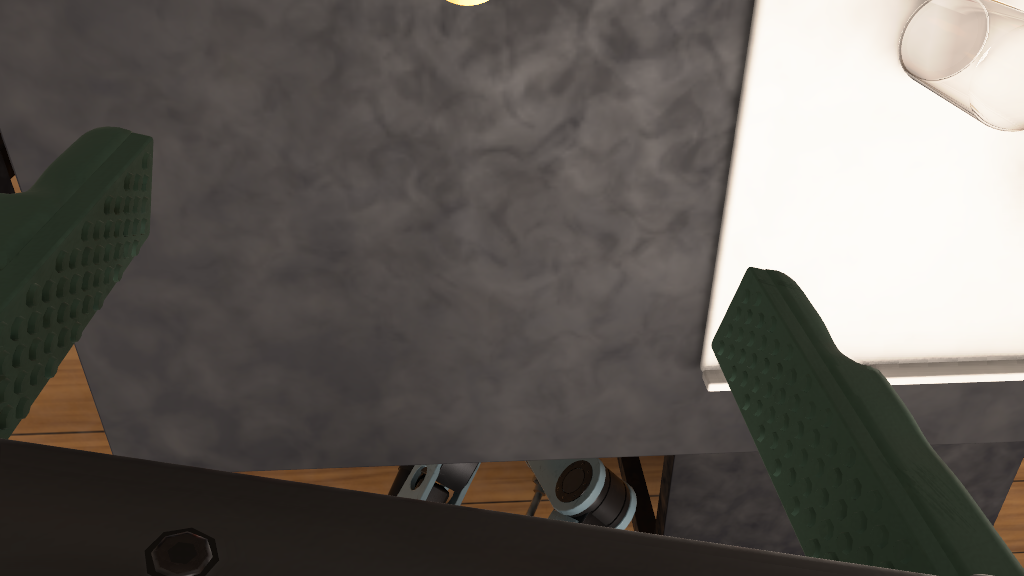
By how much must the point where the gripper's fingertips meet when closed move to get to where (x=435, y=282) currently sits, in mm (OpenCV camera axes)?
(-44, 3, 410)

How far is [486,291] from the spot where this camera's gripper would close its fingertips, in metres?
0.42

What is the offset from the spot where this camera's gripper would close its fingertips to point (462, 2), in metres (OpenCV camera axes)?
(-0.017, -0.146, 0.279)

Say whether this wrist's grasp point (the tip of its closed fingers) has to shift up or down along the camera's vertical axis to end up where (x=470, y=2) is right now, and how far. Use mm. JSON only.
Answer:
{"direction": "up", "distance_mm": 146}

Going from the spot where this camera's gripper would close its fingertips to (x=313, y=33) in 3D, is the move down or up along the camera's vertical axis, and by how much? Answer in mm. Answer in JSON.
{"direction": "up", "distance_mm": 142}

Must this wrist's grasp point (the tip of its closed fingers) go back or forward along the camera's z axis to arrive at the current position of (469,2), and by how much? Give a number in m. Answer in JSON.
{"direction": "forward", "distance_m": 0.279}

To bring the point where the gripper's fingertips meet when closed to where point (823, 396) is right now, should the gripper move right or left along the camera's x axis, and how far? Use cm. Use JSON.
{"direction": "right", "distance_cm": 5.8}

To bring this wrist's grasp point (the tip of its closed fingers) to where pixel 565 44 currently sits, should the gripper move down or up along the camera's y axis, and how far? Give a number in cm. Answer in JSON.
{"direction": "up", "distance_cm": 13.9}

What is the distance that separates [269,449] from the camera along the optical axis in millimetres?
634

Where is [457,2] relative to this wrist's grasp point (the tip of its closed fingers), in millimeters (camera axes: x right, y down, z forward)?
(-19, -146, 279)

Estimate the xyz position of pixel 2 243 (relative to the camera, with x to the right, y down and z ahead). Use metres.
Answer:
(-0.063, -0.006, 0.100)

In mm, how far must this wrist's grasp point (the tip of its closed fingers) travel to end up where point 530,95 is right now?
363

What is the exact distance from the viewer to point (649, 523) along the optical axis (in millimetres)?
1433

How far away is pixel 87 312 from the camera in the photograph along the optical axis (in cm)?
11.9

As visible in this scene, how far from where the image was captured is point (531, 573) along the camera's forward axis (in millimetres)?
63

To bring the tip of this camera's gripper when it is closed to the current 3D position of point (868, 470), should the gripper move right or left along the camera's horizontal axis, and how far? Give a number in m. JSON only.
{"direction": "right", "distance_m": 0.059}

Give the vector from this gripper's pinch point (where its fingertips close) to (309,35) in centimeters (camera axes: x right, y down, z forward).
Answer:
(-10.9, -14.1, 31.9)

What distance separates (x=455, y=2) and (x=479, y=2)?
1.3cm
